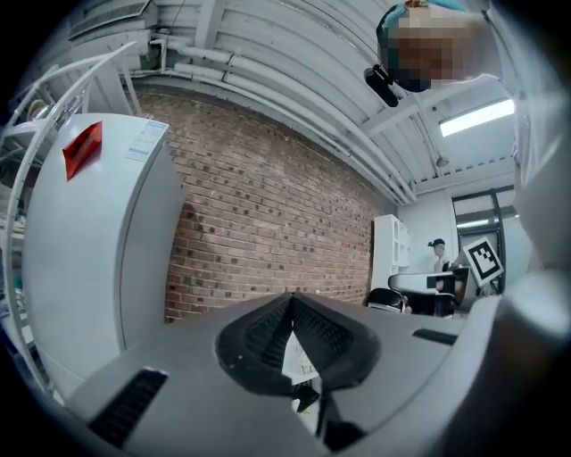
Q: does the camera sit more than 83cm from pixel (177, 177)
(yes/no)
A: no
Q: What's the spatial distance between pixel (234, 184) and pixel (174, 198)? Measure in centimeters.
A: about 46cm
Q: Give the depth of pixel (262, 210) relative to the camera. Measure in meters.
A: about 1.01m
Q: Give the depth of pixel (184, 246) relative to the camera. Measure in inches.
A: about 29in
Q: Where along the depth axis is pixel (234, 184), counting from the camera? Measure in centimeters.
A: about 93cm
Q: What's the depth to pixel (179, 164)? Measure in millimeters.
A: about 745mm
